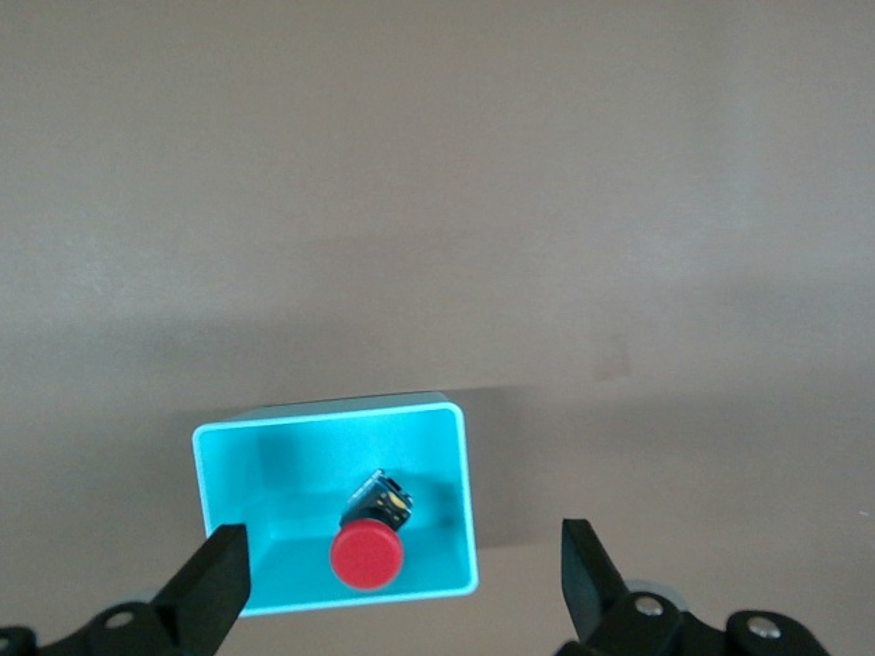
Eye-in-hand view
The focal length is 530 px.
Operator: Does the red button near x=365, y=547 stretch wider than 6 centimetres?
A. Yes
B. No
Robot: B. No
